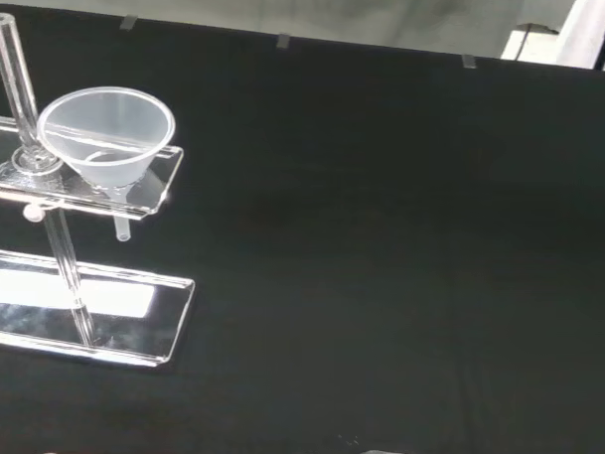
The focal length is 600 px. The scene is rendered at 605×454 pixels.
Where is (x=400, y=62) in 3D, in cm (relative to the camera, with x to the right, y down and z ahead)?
(15.4, -25.8, 95.2)

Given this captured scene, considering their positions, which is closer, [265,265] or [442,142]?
[265,265]

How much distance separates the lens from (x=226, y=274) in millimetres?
612

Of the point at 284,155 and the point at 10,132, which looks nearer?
the point at 10,132

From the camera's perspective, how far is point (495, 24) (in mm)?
1234

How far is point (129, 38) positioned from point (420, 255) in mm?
573

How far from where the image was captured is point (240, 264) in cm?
62.3

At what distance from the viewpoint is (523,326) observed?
600 millimetres

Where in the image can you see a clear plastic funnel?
(107,133)

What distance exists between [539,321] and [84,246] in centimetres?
46.4

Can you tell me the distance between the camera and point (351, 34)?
1243 mm

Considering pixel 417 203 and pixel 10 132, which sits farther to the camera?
pixel 417 203

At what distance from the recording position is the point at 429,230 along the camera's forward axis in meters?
0.69

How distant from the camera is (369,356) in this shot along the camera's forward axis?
0.56 m

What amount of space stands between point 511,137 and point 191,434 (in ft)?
1.91

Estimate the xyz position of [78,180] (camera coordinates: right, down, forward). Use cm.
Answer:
(-15.8, -3.3, 43.3)

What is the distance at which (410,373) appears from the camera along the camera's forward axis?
550 millimetres

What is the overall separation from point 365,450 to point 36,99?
1.992 feet

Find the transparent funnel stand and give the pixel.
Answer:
(83,317)
